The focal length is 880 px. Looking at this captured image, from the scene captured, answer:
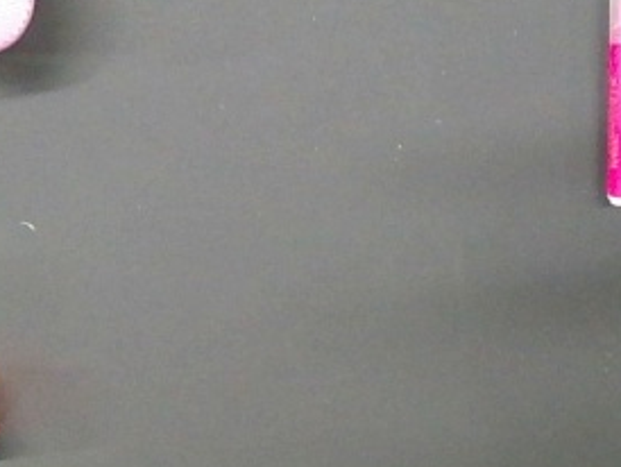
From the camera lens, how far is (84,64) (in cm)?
53.6

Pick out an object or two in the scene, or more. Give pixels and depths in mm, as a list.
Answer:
- pink marker [619, 96]: 508 mm

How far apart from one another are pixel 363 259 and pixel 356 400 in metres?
0.103

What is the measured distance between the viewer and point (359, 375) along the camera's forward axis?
0.590 metres

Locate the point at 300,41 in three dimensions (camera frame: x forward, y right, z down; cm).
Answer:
(52.1, -0.5, -11.1)

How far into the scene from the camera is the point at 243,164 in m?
0.548

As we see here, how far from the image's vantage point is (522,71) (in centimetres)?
51.5

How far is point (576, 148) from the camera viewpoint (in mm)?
527

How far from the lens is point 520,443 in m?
0.598

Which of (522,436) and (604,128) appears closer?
(604,128)

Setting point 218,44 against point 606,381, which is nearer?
point 218,44

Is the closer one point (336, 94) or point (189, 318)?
point (336, 94)

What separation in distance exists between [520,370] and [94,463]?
0.308 m

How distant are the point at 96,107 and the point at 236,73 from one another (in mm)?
88

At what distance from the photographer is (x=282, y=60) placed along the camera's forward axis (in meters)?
0.525

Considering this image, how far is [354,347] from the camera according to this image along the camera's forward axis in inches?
22.98

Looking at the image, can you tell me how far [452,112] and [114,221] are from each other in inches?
8.75

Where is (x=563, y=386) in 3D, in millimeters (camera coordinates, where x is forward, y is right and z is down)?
(580, 171, 104)
